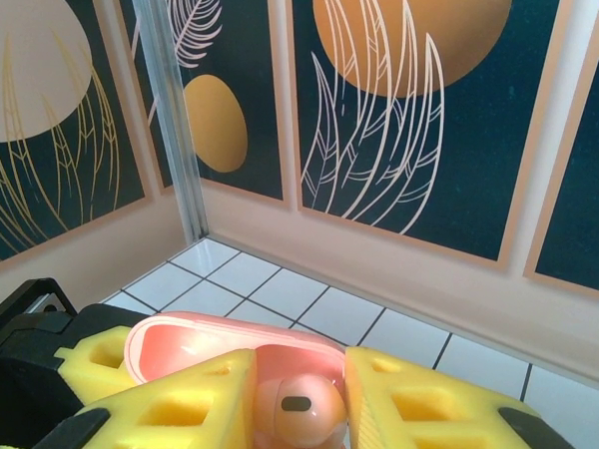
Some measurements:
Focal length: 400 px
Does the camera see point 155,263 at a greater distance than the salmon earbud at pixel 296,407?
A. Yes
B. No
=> A. Yes
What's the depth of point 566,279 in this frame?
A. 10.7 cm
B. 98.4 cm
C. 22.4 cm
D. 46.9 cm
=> D. 46.9 cm
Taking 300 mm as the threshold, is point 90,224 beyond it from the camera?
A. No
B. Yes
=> B. Yes
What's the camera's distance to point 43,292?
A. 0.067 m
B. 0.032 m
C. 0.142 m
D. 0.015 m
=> C. 0.142 m
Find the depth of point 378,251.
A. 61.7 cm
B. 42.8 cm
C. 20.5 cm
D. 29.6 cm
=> A. 61.7 cm
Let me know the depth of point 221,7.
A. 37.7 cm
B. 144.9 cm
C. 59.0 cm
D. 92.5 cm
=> C. 59.0 cm
